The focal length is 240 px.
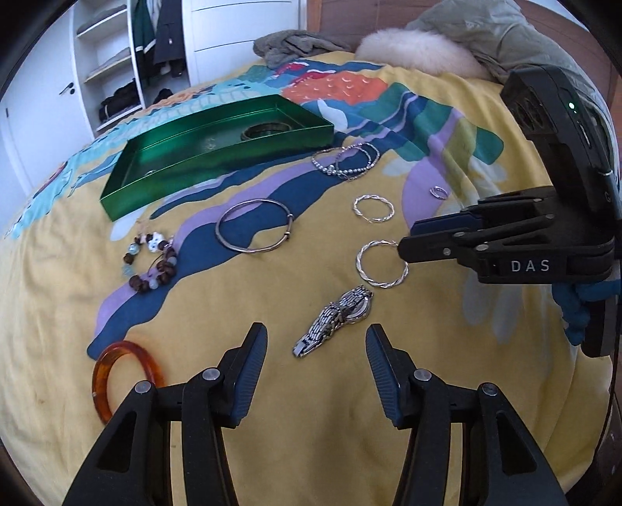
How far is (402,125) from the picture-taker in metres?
0.320

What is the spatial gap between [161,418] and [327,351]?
0.102 m

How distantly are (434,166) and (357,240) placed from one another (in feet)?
0.576

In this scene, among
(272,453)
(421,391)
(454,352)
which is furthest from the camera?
(454,352)

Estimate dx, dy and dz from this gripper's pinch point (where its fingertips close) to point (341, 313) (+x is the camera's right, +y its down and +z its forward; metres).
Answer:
(0.016, -0.004, 0.020)

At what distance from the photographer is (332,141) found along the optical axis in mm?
285

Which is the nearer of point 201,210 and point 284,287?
point 284,287

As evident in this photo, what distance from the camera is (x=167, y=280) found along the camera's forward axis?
157 mm

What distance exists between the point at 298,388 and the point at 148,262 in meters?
0.160

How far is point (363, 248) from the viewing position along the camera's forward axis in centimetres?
18.4

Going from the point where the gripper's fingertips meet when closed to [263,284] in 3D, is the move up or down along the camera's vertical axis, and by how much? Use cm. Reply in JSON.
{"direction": "up", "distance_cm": 2.1}

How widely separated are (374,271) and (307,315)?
60 mm

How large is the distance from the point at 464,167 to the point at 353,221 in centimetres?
18.4

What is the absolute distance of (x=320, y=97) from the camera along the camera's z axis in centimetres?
39.7

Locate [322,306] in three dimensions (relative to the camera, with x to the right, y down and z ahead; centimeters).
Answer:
(0.4, 2.7, 15.6)

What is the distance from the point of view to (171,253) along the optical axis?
17.0 centimetres

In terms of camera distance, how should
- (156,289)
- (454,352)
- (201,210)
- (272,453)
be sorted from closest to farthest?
1. (272,453)
2. (454,352)
3. (156,289)
4. (201,210)

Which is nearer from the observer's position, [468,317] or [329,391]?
[329,391]

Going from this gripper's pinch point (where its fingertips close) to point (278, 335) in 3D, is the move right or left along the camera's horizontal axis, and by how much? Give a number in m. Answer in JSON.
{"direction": "left", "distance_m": 0.024}

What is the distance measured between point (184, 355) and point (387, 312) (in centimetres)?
13.7

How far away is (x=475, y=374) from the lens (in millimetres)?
120

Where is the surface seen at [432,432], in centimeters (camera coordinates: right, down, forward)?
(3.2, 4.6, 4.8)

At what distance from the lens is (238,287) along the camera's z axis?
6.39 inches

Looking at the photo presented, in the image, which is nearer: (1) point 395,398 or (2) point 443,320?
(1) point 395,398

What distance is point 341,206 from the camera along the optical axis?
21.6 cm

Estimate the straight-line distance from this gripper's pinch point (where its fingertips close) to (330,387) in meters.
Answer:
0.037

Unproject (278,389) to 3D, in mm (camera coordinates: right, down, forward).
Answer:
(-22, 72, 125)
